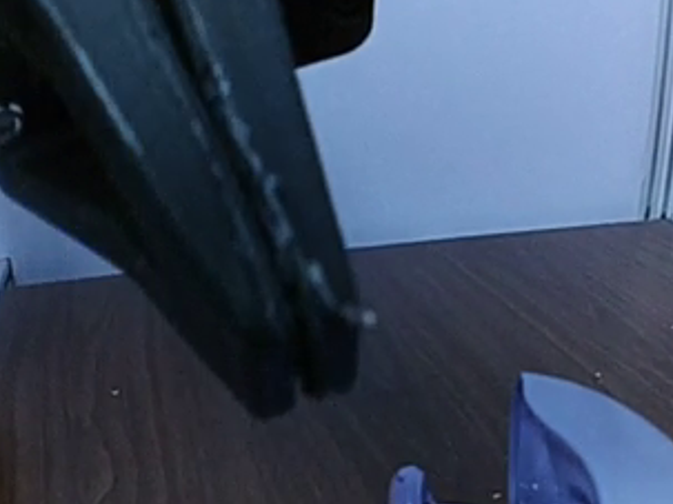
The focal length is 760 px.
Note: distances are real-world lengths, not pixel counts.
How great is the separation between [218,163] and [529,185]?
77.4 centimetres

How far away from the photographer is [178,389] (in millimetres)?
466

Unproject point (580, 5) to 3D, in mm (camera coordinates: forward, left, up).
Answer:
(744, -255, 265)

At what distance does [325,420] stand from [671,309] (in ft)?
1.050

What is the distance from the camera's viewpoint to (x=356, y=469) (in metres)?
0.388

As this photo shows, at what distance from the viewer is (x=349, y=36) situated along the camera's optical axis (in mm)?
138

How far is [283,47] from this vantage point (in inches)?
2.45

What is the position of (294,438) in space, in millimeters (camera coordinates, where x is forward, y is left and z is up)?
(417, 25, -105)

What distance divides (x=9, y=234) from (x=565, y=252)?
528 millimetres

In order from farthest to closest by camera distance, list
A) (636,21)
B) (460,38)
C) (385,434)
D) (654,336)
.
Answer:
(636,21) → (460,38) → (654,336) → (385,434)

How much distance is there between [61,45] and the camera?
0.058 m

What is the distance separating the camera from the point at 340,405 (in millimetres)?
450

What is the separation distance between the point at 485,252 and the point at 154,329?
0.318 meters

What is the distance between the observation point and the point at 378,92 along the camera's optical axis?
2.352ft

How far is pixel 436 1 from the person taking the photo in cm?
70.1

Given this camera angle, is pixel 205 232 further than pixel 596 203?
No

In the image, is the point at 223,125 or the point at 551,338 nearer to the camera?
the point at 223,125

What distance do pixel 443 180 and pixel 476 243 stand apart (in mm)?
83

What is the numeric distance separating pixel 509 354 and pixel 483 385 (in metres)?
0.050

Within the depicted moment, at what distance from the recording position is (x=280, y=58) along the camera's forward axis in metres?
0.062

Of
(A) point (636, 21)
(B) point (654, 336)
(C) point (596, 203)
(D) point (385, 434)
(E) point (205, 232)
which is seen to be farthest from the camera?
(C) point (596, 203)

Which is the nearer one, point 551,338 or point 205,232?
point 205,232

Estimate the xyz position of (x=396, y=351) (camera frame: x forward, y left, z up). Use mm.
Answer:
(514, -41, -69)
